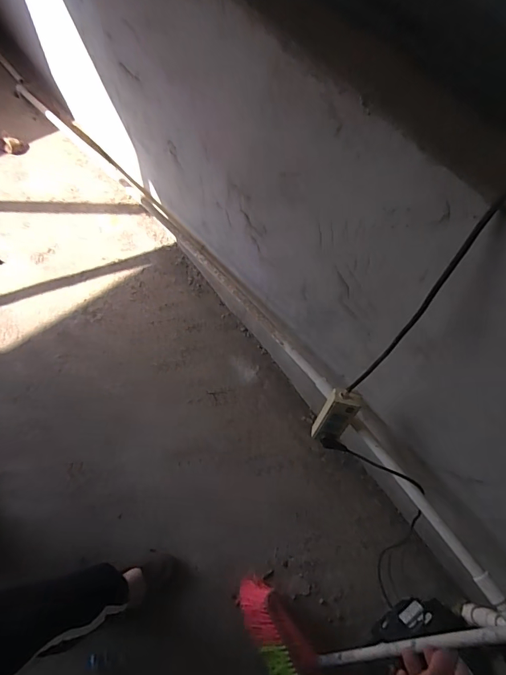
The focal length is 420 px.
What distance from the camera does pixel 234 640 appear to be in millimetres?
961

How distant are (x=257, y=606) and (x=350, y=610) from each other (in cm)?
23.5

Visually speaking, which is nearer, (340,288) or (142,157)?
(340,288)

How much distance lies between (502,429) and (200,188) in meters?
0.863

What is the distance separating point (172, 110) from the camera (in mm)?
991

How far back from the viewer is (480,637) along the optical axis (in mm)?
604

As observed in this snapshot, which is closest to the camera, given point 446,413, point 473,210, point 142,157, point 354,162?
point 473,210

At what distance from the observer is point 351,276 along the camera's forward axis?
2.549 ft

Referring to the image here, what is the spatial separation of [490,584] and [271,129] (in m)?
0.908

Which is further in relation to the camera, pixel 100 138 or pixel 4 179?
pixel 100 138

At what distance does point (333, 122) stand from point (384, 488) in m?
0.923

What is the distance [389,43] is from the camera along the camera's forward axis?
0.591 m

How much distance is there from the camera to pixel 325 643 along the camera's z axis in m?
0.979

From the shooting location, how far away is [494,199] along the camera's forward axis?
460 millimetres

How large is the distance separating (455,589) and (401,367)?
64.2 cm

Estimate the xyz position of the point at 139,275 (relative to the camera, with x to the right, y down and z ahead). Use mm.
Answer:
(-381, -208, 1411)

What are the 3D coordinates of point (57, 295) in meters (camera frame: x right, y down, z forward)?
(-0.640, -0.137, 1.367)

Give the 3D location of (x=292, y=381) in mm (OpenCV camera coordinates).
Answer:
(121, 135, 1278)

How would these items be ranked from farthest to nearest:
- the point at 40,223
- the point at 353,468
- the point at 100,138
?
the point at 100,138 → the point at 40,223 → the point at 353,468

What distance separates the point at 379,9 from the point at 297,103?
154 mm

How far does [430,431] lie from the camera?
32.62 inches

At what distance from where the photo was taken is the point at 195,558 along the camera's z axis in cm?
105.0

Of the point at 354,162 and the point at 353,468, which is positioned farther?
the point at 353,468
